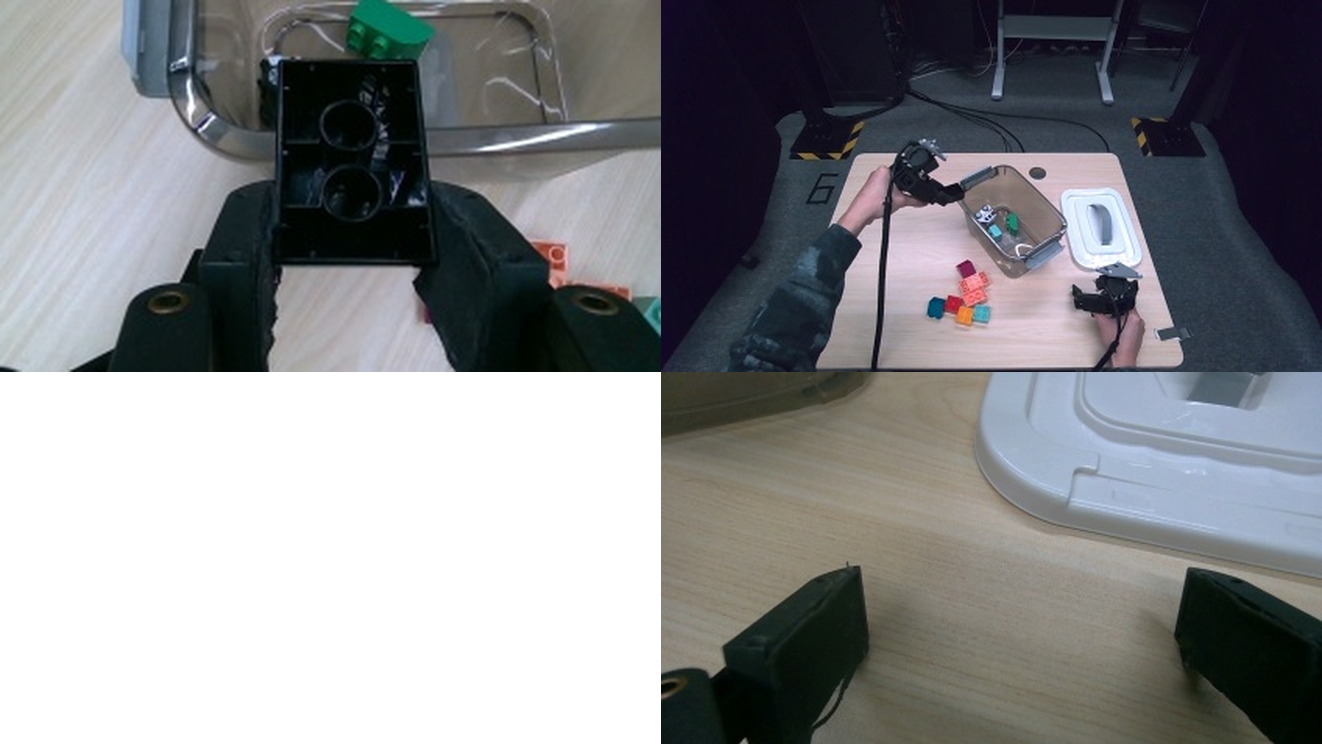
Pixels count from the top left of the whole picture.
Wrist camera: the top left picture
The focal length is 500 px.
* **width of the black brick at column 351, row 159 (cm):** 3
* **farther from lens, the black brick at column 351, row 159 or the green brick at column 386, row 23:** green brick
